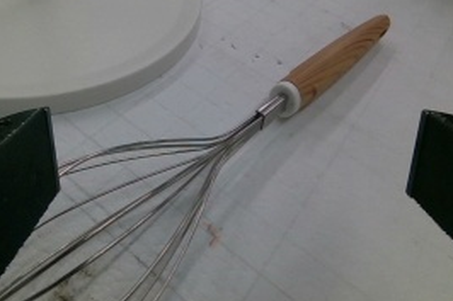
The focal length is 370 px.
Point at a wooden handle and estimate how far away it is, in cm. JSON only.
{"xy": [317, 73], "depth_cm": 19.4}
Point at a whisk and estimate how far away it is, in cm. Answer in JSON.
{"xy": [201, 153], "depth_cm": 17.3}
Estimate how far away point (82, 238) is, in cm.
13.9
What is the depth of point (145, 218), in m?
0.148
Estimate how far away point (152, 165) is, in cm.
16.5
